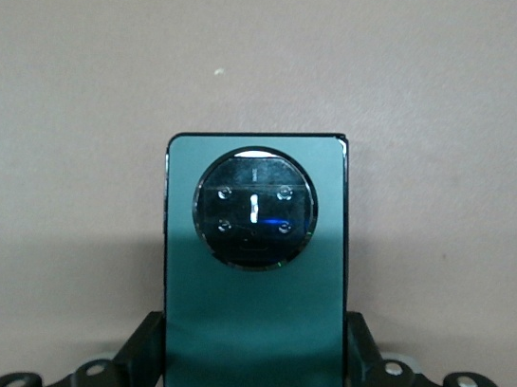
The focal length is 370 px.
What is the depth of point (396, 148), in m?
0.153
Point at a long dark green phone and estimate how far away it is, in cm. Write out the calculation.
Location: (254, 226)
Edge pixels: (165, 272), (345, 272)
Size in the image = 345 - 165 = 180 px
True size ≈ 6.7 cm
Depth = focal length · true size / size in the image = 370 · 6.7 / 180 = 13.8 cm
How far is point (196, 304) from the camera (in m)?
0.136
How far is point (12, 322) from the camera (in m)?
0.151
